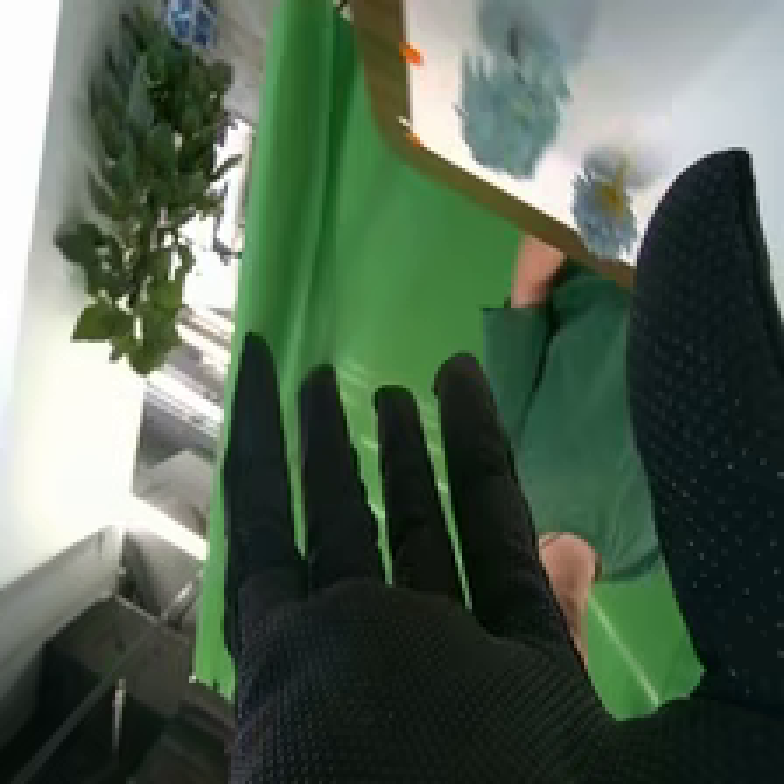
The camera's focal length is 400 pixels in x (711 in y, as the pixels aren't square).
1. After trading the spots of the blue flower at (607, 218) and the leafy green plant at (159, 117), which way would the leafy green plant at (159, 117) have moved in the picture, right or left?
right
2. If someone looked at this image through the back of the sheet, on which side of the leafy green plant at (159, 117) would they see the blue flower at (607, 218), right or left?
left
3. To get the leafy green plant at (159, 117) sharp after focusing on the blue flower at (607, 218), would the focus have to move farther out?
yes
